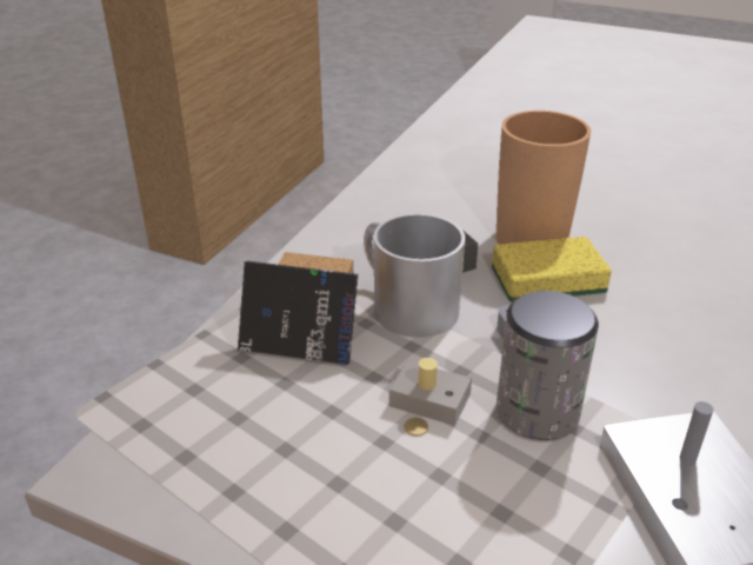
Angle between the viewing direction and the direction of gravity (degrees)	55
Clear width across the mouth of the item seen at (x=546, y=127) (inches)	3
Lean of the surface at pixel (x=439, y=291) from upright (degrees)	0
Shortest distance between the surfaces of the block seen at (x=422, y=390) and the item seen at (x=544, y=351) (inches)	1
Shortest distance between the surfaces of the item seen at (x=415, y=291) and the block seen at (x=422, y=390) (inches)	2
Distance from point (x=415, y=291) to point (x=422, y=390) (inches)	4
